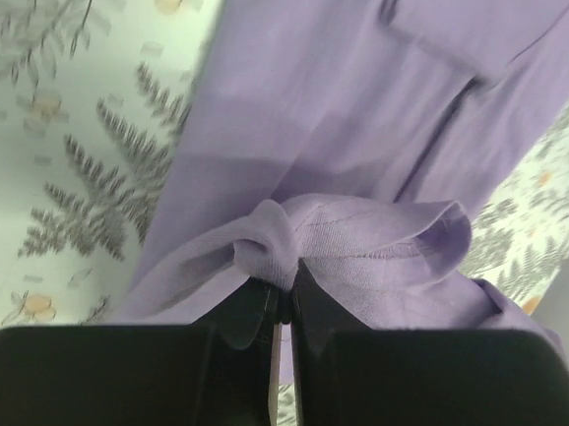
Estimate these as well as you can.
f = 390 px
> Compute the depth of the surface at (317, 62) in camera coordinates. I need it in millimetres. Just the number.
166
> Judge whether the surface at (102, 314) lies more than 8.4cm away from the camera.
Yes.
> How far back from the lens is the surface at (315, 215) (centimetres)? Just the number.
15.4
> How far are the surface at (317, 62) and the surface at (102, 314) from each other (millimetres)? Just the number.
155
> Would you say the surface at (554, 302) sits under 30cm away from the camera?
No.
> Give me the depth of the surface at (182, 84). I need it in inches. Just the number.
5.9
